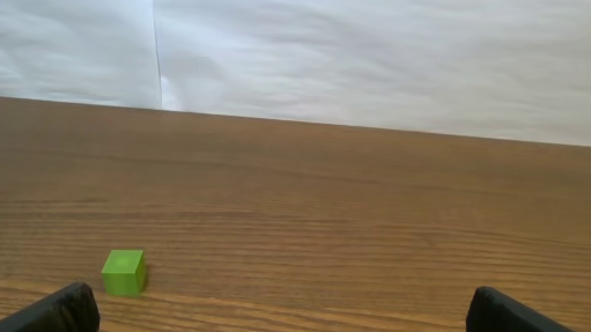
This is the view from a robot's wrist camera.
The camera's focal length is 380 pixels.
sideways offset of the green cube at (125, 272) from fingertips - 5.0 inches left
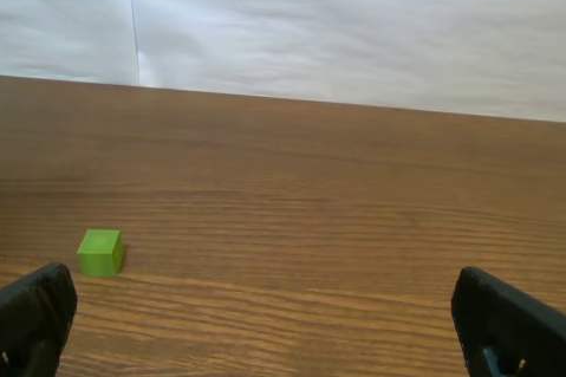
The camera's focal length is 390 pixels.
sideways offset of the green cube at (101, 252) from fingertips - 5.0 inches left
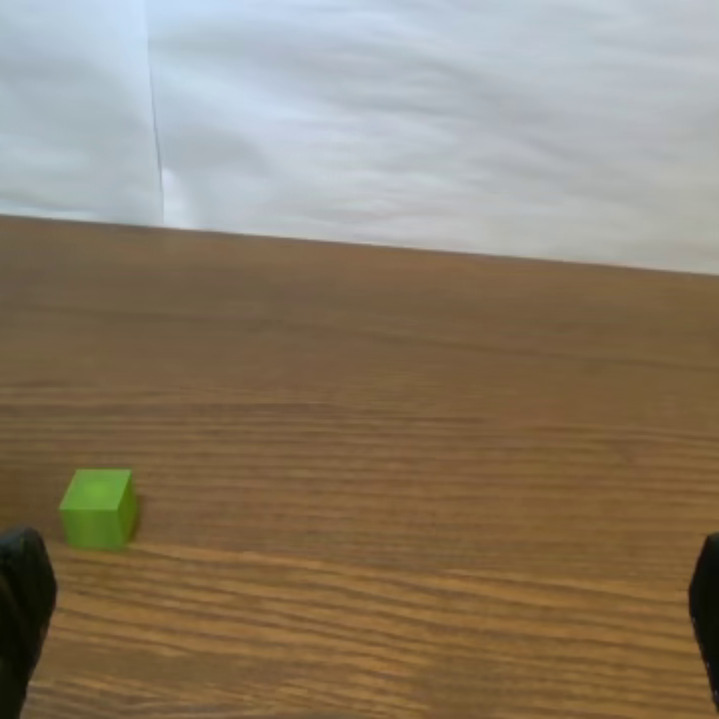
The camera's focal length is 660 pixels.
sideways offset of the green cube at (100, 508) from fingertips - 5.0 inches left
